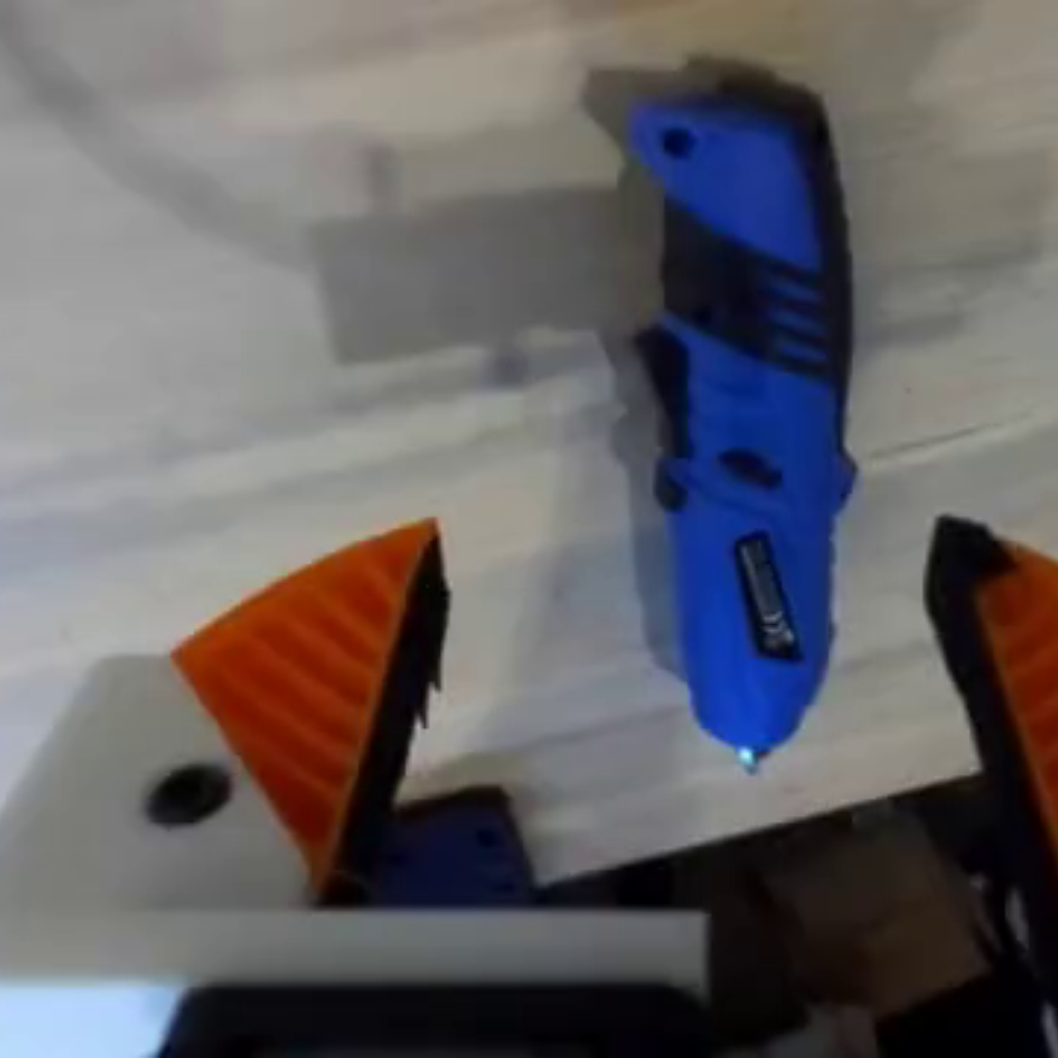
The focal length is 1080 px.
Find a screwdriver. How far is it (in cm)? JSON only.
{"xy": [739, 415], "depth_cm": 26.2}
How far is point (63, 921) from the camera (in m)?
0.129
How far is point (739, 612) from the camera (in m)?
0.295
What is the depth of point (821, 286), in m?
0.247
